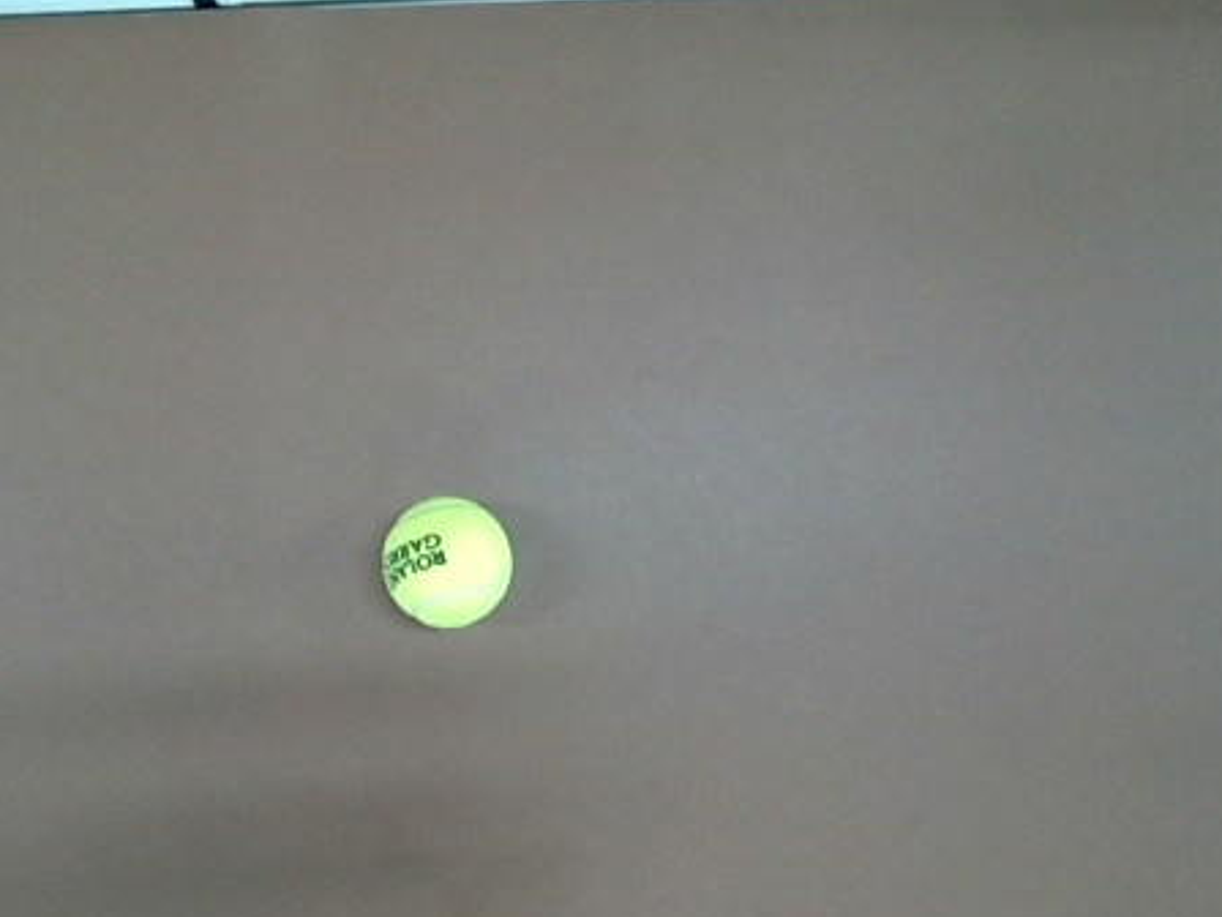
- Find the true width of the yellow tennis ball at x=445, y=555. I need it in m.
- 0.065 m
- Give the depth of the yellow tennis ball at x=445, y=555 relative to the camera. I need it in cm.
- 52.5 cm
